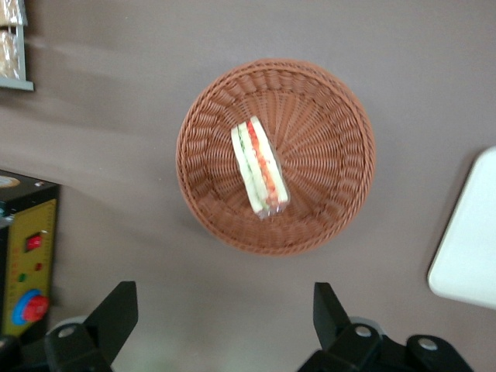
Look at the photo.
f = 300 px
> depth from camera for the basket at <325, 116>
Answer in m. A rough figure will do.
0.47 m
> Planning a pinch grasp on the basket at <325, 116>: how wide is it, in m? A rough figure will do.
0.29 m
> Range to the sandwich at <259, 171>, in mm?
399 mm
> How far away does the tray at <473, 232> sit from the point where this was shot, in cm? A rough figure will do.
51 cm
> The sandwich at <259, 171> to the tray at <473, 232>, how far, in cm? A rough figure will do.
40 cm
